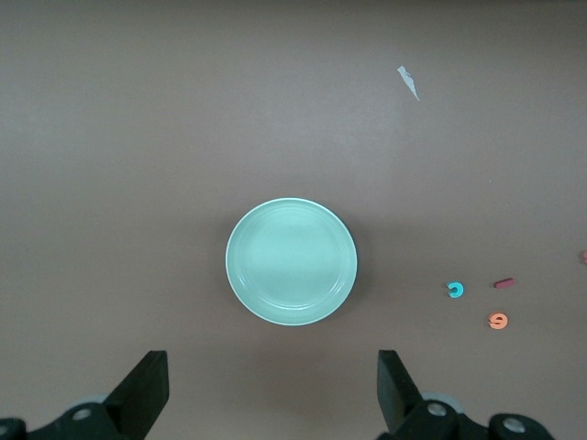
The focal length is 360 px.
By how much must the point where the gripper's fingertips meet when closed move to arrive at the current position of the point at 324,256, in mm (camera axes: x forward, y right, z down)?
(381, 53, -13)

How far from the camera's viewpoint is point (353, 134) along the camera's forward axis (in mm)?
519

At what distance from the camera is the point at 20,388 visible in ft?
2.091

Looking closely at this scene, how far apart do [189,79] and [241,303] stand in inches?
13.99

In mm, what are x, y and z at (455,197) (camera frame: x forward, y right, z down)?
(522, 234, -39)

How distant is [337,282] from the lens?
1.786 feet

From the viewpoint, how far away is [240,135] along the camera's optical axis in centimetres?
53.3

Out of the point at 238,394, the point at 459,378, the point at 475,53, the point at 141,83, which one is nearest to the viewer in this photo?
the point at 475,53

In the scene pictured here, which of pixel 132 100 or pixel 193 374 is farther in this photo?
pixel 193 374

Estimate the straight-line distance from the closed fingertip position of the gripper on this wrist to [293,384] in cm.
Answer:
47.5

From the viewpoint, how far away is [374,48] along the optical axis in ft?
1.635

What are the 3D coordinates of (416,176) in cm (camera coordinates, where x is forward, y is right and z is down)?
(52.2, 17.7, -7.0)

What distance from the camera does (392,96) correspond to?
50.7 centimetres

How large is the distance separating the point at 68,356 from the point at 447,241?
66.6 cm

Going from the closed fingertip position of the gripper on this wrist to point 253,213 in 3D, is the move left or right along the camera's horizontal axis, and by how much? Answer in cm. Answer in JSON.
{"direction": "left", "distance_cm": 5.3}

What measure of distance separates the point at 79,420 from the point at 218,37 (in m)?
0.529

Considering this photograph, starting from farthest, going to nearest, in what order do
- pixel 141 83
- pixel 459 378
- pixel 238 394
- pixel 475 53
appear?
1. pixel 238 394
2. pixel 459 378
3. pixel 141 83
4. pixel 475 53

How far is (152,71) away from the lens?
52.8cm

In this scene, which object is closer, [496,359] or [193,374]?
[496,359]

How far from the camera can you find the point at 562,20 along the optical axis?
474mm

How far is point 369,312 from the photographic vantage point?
0.561 meters

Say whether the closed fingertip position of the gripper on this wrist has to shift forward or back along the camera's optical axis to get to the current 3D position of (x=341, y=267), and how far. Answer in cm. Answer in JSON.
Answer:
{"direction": "forward", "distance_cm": 37.6}

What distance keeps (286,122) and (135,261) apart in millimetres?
332

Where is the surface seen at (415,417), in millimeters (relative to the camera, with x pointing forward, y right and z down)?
(102, 34, 56)

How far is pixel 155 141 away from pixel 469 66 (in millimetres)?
470

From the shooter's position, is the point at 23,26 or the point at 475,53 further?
the point at 23,26

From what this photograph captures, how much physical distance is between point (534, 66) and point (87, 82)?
64.9 centimetres
